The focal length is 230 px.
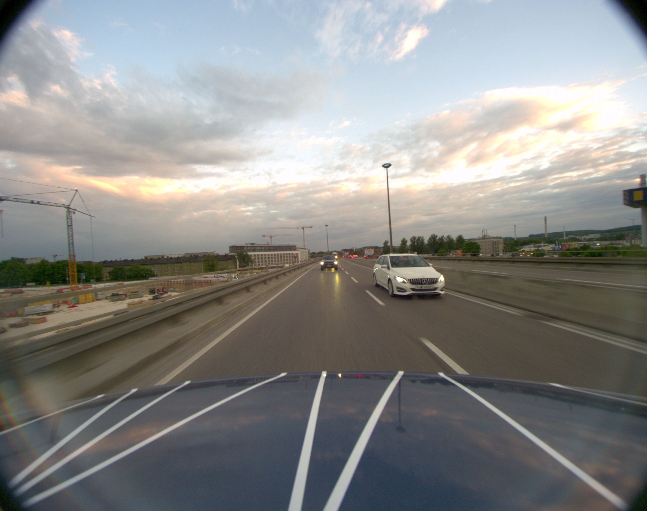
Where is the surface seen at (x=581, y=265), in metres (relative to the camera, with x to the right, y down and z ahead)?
(15.31, 0.46, 13.55)

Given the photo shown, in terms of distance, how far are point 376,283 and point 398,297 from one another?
1970mm

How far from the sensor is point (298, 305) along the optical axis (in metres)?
7.82

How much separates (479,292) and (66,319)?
2478 inches

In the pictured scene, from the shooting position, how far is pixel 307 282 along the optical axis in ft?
47.2

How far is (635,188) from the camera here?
4679 centimetres

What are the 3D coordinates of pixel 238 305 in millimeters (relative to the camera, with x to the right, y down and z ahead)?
(-2777, 1515, 7339)

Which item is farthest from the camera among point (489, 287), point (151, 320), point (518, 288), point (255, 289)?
point (255, 289)

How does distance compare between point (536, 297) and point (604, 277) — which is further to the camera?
point (604, 277)

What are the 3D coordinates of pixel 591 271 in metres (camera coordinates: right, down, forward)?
(14.69, 0.71, 12.52)

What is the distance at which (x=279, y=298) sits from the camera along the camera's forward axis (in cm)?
944

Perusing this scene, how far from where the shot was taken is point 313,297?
9266 millimetres

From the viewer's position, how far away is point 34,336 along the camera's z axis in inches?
1251

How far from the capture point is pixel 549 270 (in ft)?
47.8

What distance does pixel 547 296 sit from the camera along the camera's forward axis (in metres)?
5.88

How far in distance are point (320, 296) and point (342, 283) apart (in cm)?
439

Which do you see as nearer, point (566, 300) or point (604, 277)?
point (566, 300)

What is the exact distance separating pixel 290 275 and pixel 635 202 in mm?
75258

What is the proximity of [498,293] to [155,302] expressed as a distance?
60.3 m

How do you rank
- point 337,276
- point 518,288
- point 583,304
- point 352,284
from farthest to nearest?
point 337,276 → point 352,284 → point 518,288 → point 583,304

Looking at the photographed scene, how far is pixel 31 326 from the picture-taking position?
38223mm

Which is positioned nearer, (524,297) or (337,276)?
(524,297)

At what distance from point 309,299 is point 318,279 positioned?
7.28 m
